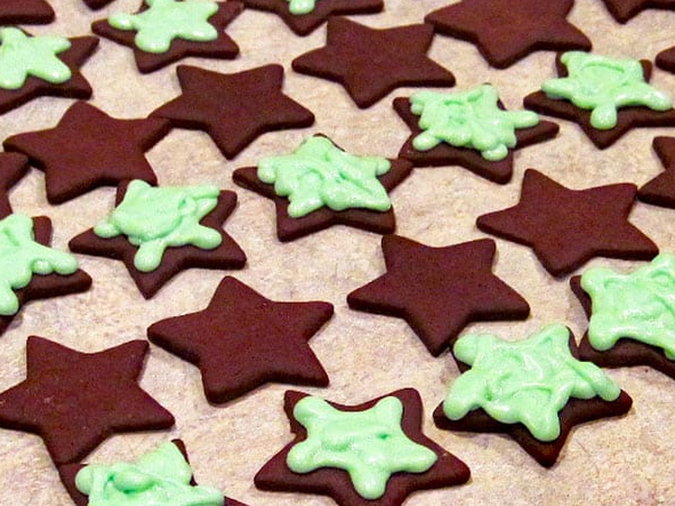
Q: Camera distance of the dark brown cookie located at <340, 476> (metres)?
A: It's about 0.605 metres away.
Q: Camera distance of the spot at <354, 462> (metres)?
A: It's about 0.605 metres away.
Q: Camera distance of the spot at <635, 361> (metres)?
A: It's about 0.639 metres away.
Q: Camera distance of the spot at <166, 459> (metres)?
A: It's about 0.609 metres away.
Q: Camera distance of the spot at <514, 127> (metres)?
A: It's about 0.726 metres away.
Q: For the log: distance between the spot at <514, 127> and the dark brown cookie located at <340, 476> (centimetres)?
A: Estimated: 18.2 centimetres.
